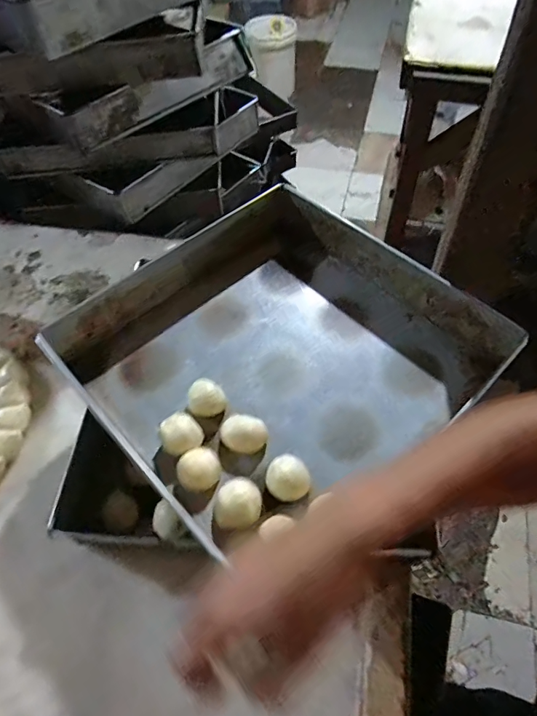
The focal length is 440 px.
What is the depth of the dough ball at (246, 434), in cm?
52.0
